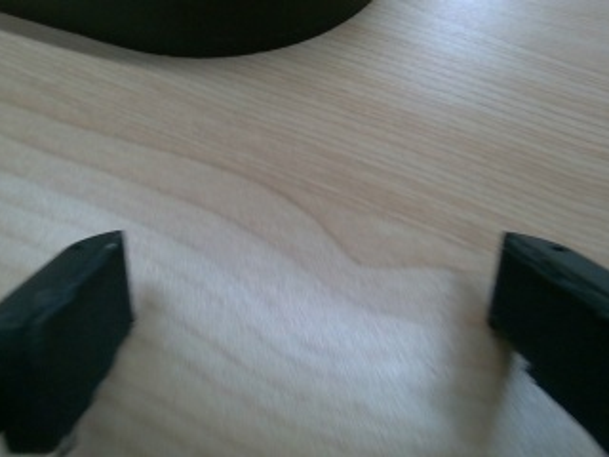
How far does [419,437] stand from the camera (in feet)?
0.30

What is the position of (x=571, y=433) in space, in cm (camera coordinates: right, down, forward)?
(5.8, 4.5, 9.4)

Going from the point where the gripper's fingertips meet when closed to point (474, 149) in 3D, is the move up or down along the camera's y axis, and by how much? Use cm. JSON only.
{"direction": "up", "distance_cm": 3.2}

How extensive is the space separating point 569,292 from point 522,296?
0.45 inches

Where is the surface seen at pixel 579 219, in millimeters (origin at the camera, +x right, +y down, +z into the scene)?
(75, -2, 119)

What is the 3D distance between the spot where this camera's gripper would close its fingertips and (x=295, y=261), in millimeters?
6

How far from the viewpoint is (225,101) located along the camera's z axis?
0.426ft

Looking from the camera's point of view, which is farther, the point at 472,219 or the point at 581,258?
the point at 472,219

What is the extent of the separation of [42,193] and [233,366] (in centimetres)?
7.3

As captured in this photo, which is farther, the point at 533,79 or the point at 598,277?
the point at 533,79

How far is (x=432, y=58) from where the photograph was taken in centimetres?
14.4

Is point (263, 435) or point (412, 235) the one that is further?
point (412, 235)

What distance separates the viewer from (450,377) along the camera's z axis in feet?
0.32

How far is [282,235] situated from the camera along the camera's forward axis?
0.11 meters

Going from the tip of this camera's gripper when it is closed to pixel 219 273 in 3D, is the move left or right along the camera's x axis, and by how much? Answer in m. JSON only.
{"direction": "left", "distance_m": 0.022}

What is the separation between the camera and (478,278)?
10.9cm

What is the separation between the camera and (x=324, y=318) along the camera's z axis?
0.10 m

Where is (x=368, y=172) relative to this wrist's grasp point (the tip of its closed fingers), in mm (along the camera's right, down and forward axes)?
(18, -25, 9)

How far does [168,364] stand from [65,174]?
0.210 ft

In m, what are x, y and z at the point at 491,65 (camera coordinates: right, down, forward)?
(0.063, -0.055, 0.144)

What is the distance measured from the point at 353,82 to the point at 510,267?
0.265 feet

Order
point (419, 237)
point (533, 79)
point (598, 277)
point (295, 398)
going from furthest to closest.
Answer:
point (533, 79) → point (419, 237) → point (295, 398) → point (598, 277)

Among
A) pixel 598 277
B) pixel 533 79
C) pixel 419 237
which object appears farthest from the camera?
pixel 533 79

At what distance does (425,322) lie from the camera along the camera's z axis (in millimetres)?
103

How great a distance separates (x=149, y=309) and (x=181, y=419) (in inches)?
1.06

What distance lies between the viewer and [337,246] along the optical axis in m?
0.11

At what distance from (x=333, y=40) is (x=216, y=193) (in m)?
0.07
